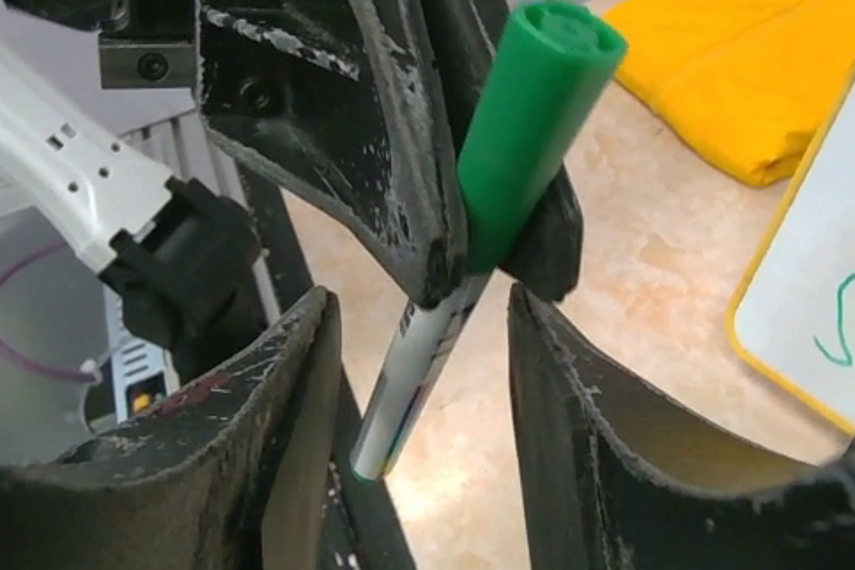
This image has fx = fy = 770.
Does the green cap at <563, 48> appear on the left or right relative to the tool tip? right
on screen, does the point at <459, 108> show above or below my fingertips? above
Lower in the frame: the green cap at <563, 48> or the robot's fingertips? the robot's fingertips
